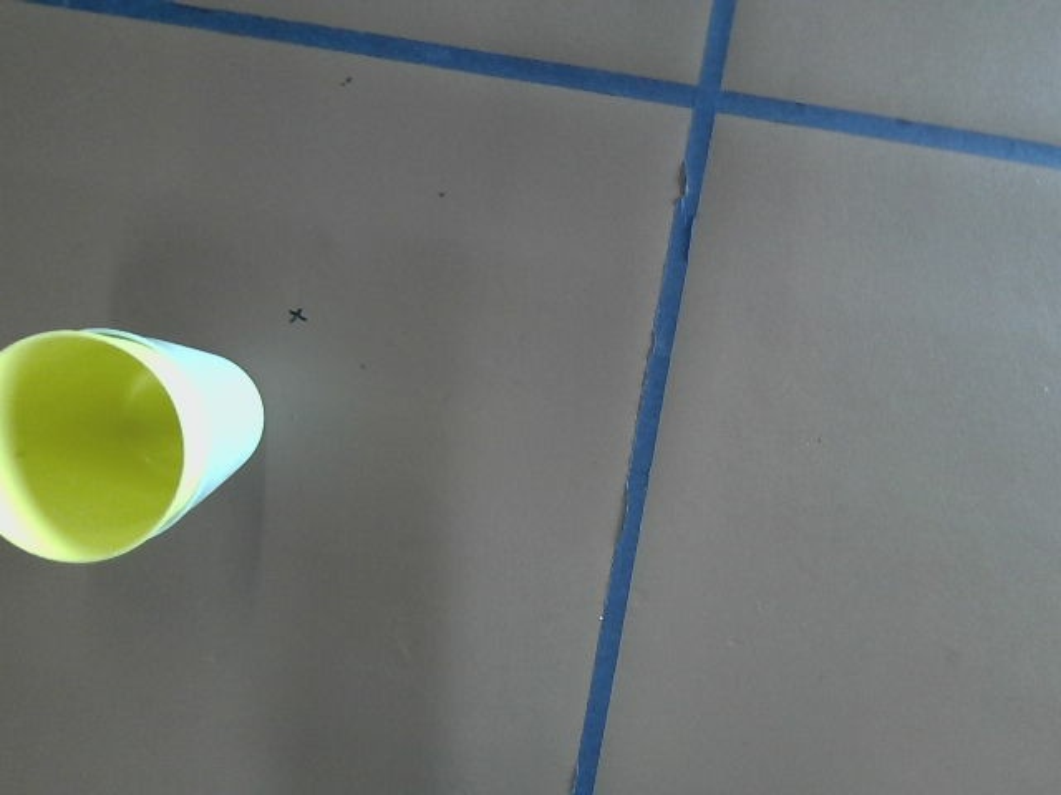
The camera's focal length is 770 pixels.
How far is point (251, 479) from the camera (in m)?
0.35
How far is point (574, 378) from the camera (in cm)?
34.9
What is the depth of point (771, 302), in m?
0.35
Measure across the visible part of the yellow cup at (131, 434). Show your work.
Real size: about 7.5 cm
Edges: (131, 333), (131, 547)
Size in pixels = 547 - 333 = 214 px
